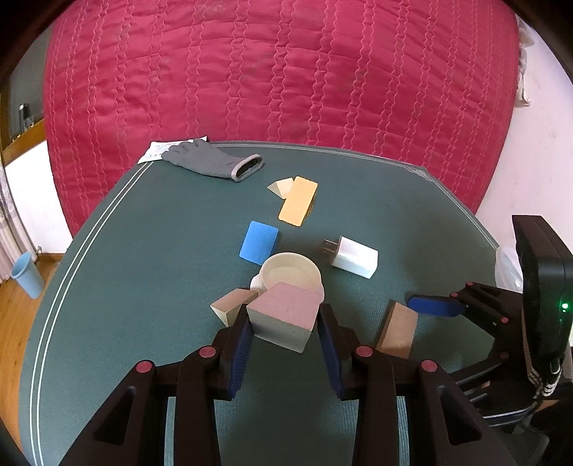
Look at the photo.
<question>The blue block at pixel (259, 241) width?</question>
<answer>My estimate is 32 millimetres.</answer>
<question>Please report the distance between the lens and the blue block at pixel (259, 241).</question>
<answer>About 213 millimetres from the camera.</answer>
